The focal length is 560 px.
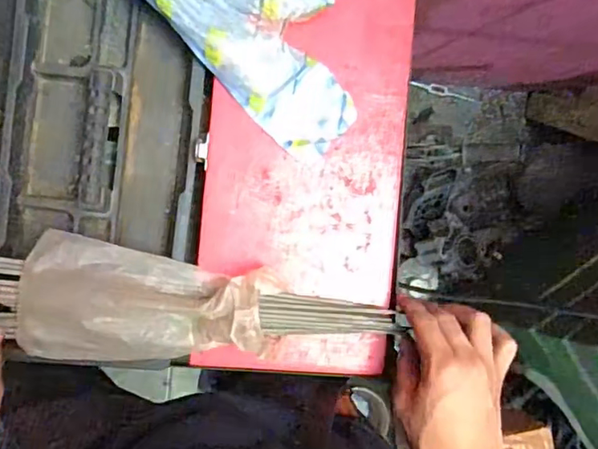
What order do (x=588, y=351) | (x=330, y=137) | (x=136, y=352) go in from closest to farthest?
(x=136, y=352)
(x=330, y=137)
(x=588, y=351)

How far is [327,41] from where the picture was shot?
496mm

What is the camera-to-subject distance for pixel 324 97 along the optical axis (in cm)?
50.6

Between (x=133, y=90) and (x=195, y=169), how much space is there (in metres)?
0.10

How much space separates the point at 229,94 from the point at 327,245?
0.16m

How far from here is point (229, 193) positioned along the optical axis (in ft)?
1.64

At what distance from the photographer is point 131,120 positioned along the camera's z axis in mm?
515

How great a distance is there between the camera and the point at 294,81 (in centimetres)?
50.0

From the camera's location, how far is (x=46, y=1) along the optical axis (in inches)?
19.60

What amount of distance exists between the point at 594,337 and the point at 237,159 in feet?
1.95

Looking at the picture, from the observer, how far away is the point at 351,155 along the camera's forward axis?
1.683ft

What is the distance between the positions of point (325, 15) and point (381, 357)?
0.31 metres

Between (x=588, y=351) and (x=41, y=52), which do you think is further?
(x=588, y=351)

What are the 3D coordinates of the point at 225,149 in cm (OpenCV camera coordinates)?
(-6.5, -6.6, 49.8)

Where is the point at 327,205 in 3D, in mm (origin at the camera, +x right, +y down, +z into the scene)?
(26, -17, 509)

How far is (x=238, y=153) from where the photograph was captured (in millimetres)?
500

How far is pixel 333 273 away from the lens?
0.51 metres

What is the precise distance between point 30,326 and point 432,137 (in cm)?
104.7

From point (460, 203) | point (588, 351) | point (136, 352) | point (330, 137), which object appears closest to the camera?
point (136, 352)

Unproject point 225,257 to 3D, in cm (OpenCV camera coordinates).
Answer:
(-6.5, 2.9, 49.7)

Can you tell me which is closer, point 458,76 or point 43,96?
point 43,96

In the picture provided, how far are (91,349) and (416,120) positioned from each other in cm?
103.2

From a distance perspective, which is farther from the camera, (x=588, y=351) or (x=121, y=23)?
(x=588, y=351)
